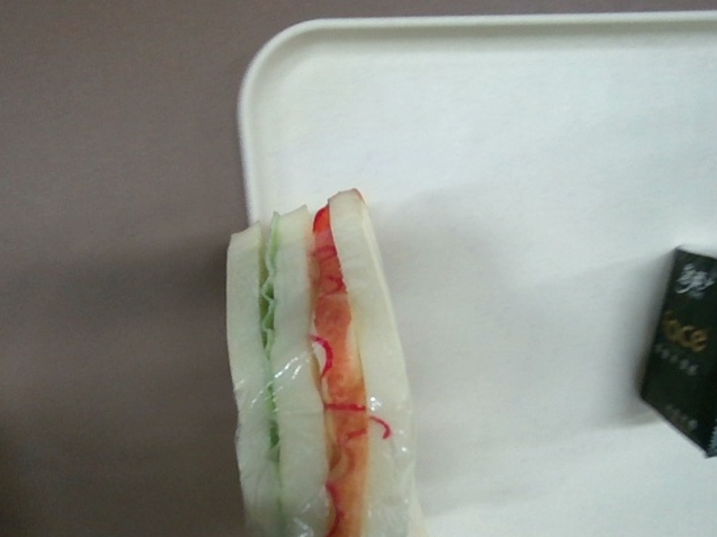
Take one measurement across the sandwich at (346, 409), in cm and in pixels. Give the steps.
Physical size ≈ 4.7 cm
Opposite edges: (237, 419), (411, 404)
Apparent size = sqrt((411 - 237)^2 + (419 - 404)^2) = 175 px
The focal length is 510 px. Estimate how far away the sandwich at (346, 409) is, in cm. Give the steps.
Depth = focal length * physical size / apparent size = 510 * 4.7 / 175 = 13.7 cm
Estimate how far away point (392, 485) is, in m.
0.125
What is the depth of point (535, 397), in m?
0.243
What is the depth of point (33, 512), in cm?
24.8
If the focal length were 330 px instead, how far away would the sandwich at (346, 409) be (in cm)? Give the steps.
Depth = focal length * physical size / apparent size = 330 * 4.7 / 175 = 8.9 cm
